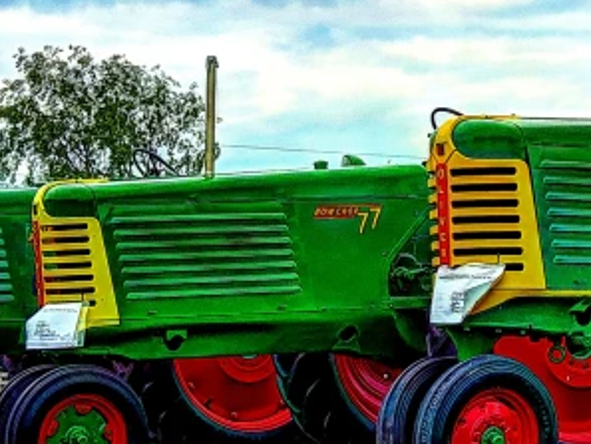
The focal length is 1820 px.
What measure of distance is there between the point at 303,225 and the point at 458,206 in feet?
9.70

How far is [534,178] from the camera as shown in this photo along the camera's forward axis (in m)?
9.73

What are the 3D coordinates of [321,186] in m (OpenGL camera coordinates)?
(0.18, 0.25, -12.61)

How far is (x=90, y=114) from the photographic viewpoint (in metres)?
52.4

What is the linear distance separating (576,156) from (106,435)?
341 centimetres

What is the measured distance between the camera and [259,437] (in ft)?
48.7

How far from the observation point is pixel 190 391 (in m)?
14.7

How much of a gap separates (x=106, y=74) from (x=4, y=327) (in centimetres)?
3853

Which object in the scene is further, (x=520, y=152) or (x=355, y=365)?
(x=355, y=365)

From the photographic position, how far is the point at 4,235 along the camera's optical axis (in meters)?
14.7

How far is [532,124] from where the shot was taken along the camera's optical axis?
980 cm

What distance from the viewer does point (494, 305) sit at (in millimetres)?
9620

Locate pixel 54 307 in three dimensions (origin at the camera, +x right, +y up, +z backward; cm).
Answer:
(-153, -54, -1171)

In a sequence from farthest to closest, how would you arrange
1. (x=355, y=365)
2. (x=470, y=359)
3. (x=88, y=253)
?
(x=355, y=365), (x=88, y=253), (x=470, y=359)

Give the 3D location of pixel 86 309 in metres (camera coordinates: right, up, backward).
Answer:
(-1.33, -0.56, -11.74)

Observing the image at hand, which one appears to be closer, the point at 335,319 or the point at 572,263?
the point at 572,263

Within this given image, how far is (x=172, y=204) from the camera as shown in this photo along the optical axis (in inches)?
473

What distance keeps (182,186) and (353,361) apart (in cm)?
297

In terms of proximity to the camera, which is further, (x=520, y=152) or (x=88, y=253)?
(x=88, y=253)

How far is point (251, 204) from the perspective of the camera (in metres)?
12.3

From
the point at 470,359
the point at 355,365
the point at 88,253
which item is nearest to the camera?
the point at 470,359

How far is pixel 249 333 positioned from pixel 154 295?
756 mm

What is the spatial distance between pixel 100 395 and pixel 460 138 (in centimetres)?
297
